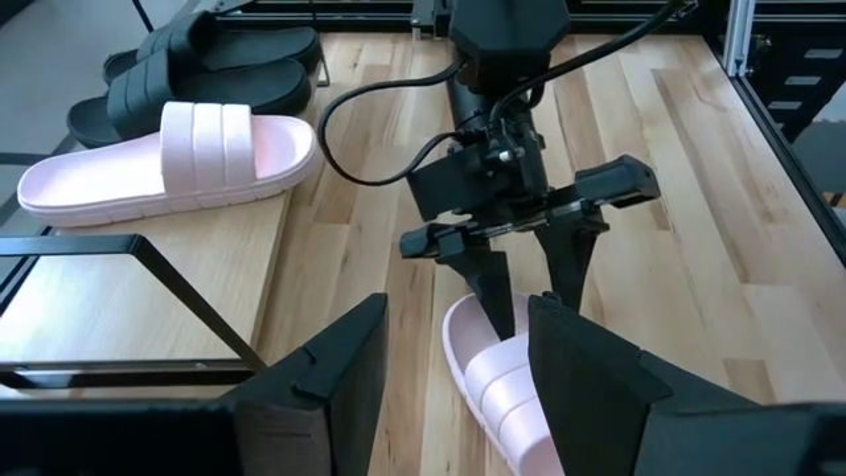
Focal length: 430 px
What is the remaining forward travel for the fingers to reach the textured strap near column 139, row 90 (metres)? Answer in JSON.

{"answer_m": 0.324}

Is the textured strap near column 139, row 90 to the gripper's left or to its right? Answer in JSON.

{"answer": "left"}

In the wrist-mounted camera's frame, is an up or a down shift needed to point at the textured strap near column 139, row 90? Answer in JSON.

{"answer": "up"}

